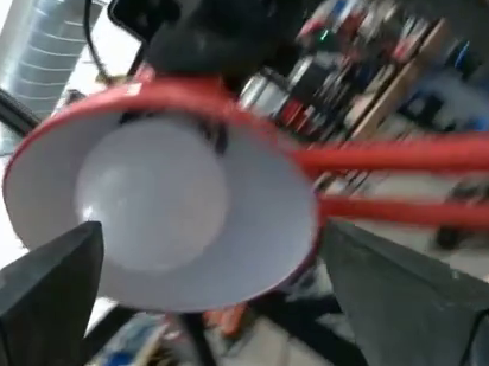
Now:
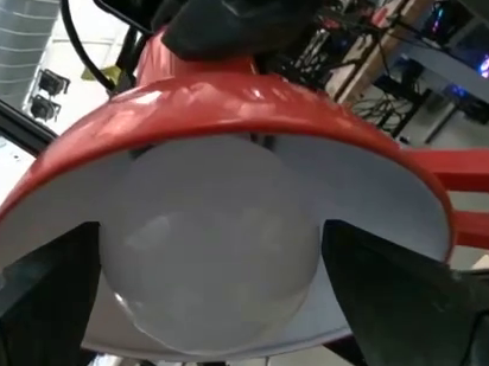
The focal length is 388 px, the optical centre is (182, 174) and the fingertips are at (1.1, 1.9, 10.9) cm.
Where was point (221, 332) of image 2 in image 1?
[152, 256]
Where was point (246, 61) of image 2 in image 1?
[214, 76]
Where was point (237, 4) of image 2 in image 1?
[207, 35]
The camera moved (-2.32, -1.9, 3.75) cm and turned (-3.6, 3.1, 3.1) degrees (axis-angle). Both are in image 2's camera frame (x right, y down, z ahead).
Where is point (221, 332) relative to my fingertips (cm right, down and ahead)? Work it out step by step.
In image 1: (152, 256)
Lens distortion: small
Corrected for the turn = (152, 256) rotated by (3.6, -3.1, -3.1) degrees = (135, 233)
Parallax in y = 233 − 332 = -99 px
Pixels from centre = 233 − 174 = 59 px
Depth = (focal length × move down − pixels from centre × move ahead) ÷ parallax = (388 × (-1.9) − 59 × 3.75) ÷ (-99) = (-737.2 − 221.25) ÷ (-99) = -958.45 ÷ (-99) = 9.7 cm
Right of the camera = (x − centre x) × depth ÷ focal length = (221 − 182) × 9.7 ÷ 388 = 1.0 cm
Down from the camera = (y − centre y) × depth ÷ focal length = (332 − 174) × 9.7 ÷ 388 = 3.9 cm
From the fingertips = (right, down, depth) − fingertips = (1.0, 3.9, 9.7) − (1.1, 1.9, 10.9) = (-0.1, 2.0, -1.2) cm
Is that point where the fingertips would close? maybe
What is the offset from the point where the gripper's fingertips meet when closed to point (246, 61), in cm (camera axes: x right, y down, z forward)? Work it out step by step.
In image 1: (214, 76)
Lens distortion: small
Corrected for the turn = (214, 76) rotated by (3.6, -3.1, -3.1) degrees = (187, 49)
Parallax in x = 187 − 246 = -59 px
Pixels from centre = 187 − 182 = 5 px
Depth = (focal length × move right − pixels from centre × move ahead) ÷ parallax = (388 × (-2.32) − 5 × 3.75) ÷ (-59) = (-900.16 − 18.75) ÷ (-59) = -918.91 ÷ (-59) = 15.6 cm
Right of the camera = (x − centre x) × depth ÷ focal length = (246 − 182) × 15.6 ÷ 388 = 2.6 cm
Down from the camera = (y − centre y) × depth ÷ focal length = (61 − 174) × 15.6 ÷ 388 = -4.5 cm
From the fingertips = (right, down, depth) − fingertips = (2.6, -4.5, 15.6) − (1.1, 1.9, 10.9) = (1.5, -6.4, 4.7) cm
Is that point where the fingertips would close? no
